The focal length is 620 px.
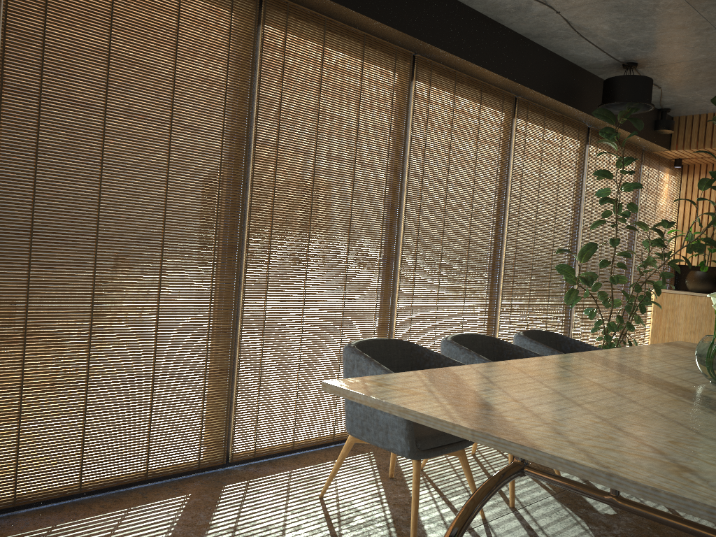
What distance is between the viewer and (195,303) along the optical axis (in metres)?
3.77

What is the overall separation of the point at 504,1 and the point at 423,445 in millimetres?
3483

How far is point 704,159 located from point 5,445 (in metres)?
8.56

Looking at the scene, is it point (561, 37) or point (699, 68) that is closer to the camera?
point (561, 37)

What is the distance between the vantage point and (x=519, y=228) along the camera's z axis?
241 inches

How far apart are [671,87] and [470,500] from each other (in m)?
5.89

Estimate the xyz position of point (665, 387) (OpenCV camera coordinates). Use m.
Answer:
(1.48, 0.57, 2.98)

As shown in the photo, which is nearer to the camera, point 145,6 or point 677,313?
point 145,6

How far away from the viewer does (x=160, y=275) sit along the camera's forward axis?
11.8 ft

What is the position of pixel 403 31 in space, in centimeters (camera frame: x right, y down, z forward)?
(33, -171, 448)

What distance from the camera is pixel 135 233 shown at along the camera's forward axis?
137 inches

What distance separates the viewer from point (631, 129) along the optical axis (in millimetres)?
7138

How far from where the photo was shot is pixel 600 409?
2408 mm

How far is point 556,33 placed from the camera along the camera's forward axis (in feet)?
17.7

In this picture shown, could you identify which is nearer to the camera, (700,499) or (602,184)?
(700,499)

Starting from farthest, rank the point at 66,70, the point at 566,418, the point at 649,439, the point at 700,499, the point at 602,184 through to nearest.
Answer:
the point at 602,184, the point at 66,70, the point at 566,418, the point at 649,439, the point at 700,499

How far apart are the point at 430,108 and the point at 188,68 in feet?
7.12

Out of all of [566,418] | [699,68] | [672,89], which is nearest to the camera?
[566,418]

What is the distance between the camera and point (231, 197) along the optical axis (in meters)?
3.98

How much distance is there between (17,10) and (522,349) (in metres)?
3.64

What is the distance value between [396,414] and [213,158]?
2.21 m

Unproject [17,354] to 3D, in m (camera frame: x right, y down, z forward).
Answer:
(-1.71, 0.43, 3.11)

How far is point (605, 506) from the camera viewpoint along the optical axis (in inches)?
152
